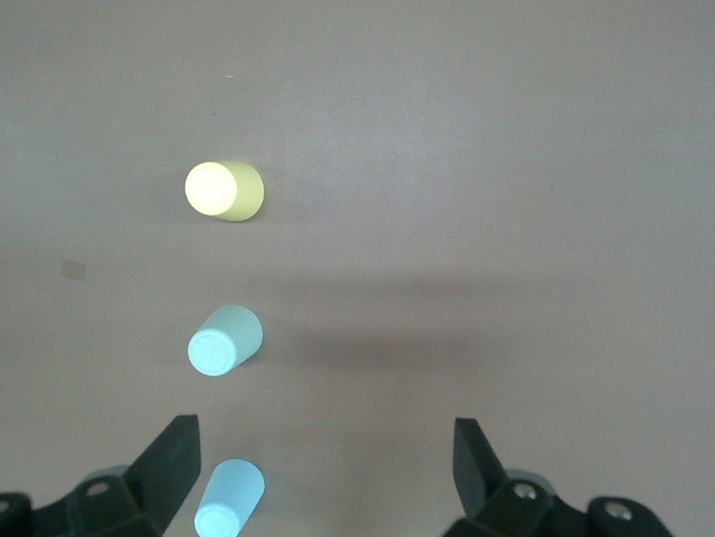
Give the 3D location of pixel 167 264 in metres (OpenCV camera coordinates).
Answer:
(-0.251, -0.007, 0.560)

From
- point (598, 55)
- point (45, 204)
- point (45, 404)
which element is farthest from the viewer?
point (45, 404)

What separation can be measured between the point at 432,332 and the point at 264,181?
0.946 ft

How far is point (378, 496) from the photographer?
59.9 cm

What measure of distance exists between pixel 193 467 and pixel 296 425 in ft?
1.521

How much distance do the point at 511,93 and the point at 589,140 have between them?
0.112 meters

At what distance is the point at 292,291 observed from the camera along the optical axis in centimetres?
56.0

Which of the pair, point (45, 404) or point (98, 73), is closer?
point (98, 73)

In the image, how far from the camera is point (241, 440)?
0.593m

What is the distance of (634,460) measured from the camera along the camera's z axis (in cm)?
57.9

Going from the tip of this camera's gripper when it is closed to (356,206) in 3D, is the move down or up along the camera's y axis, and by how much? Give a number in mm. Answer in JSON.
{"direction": "up", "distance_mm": 139}

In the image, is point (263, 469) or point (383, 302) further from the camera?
point (263, 469)

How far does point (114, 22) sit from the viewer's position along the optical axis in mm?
518

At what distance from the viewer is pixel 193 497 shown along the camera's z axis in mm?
609

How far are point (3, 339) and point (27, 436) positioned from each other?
0.466ft

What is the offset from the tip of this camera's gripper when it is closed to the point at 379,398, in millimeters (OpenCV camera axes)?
(36, 112, 414)

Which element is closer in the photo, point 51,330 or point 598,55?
point 598,55

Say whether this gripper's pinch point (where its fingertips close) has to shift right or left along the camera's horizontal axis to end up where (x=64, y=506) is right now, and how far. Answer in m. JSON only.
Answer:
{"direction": "left", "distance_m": 0.063}

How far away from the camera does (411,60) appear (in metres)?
0.514

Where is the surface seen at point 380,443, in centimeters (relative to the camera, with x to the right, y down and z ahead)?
(2.7, 23.6, 58.7)

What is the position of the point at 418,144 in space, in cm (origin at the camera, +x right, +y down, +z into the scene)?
(7.1, -15.3, 52.8)

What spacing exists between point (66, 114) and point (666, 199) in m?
0.753

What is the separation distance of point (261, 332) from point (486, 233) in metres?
0.316

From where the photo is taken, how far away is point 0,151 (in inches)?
21.43

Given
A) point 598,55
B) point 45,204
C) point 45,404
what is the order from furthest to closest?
1. point 45,404
2. point 45,204
3. point 598,55

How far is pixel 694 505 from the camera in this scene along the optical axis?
585mm

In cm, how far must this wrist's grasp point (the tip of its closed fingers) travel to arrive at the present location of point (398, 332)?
40.5
